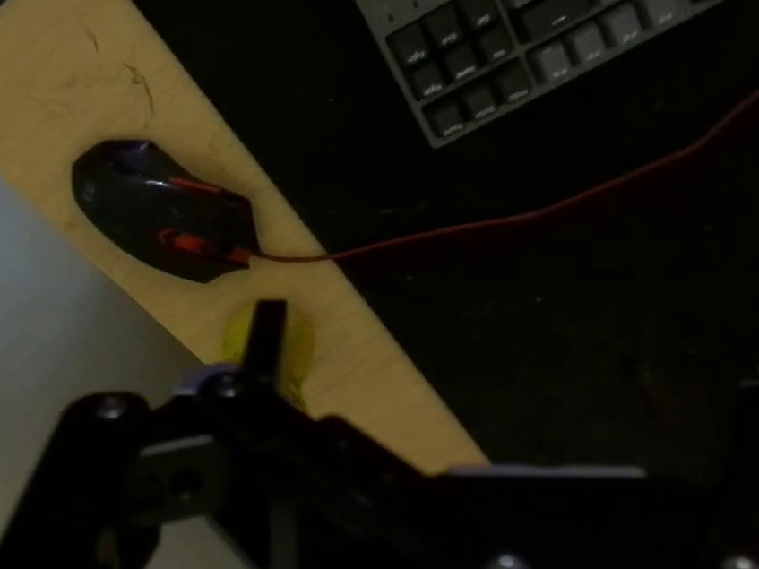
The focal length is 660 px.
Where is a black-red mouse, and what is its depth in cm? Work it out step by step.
Pixel: (175, 220)
Endpoints: (77, 160), (248, 262)
Apparent size = sqrt((248 - 77)**2 + (262 - 160)**2) = 199 px
Real size ~ 11.6 cm
Depth = focal length * real size / apparent size = 660 * 11.6 / 199 = 38.5 cm
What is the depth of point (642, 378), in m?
0.495
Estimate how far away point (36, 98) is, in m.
0.376
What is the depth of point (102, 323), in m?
0.866
